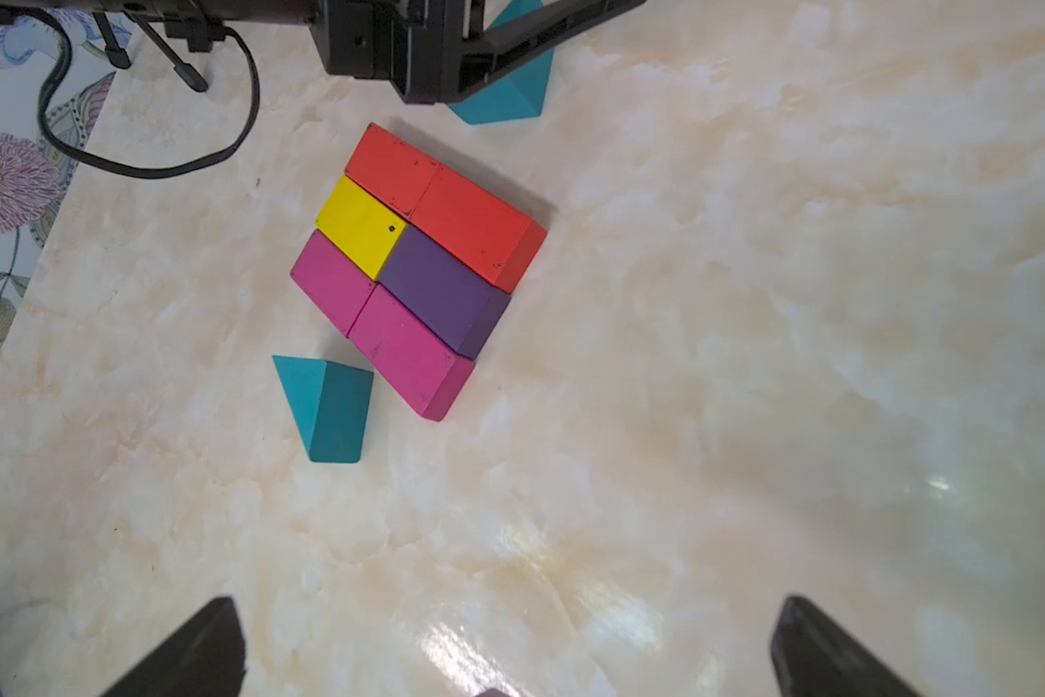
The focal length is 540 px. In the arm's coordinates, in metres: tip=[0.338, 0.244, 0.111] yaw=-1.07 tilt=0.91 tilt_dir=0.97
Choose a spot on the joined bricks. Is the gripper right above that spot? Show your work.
Joined bricks: pixel (420, 263)
Spot straight below the gripper: (661, 583)
Error right in the image ≈ -0.094 m
Error up in the image ≈ 0.118 m
Image right, in the arm's axes = (cos(yaw), sin(yaw)) = (cos(-1.07), sin(-1.07)) = (0.480, -0.877)
Image up, in the arm's axes = (-sin(yaw), cos(yaw)) = (0.877, 0.480)
Move = error right × image right + error up × image up = -0.094 × (0.480, -0.877) + 0.118 × (0.877, 0.480) = (0.058, 0.139) m
New position = tip + move = (0.338, 0.244) + (0.058, 0.139) = (0.396, 0.383) m
Distance to move = √(0.058² + 0.139²) = 0.151 m
Lined up (within 0.02 m)? 0.151 ≥ 0.02, so no
